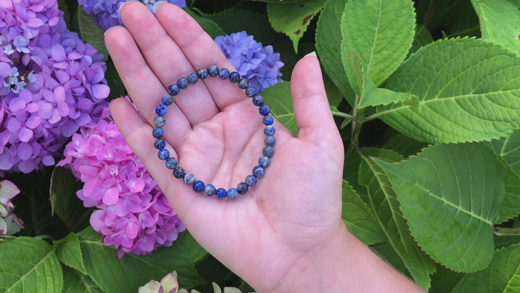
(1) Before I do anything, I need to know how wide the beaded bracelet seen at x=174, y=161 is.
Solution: Roughly 0.072 m
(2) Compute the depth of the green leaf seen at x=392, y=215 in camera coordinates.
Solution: Roughly 0.387 m
